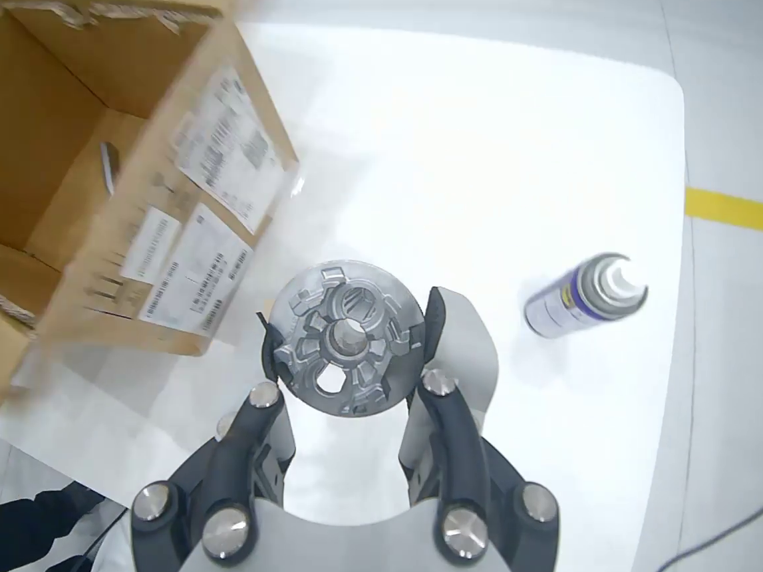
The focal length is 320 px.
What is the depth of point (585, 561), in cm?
24.3
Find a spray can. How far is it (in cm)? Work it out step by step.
Location: (579, 297)
Opposite edges: (569, 271), (596, 325)
Apparent span = sqrt((596 - 569)**2 + (325 - 271)**2) = 60 px
Actual span ~ 3.9 cm
Distance from the camera = focal length * actual span / apparent span = 320 * 3.9 / 60 = 20.8 cm
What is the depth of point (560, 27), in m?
1.057
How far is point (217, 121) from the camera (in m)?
0.224
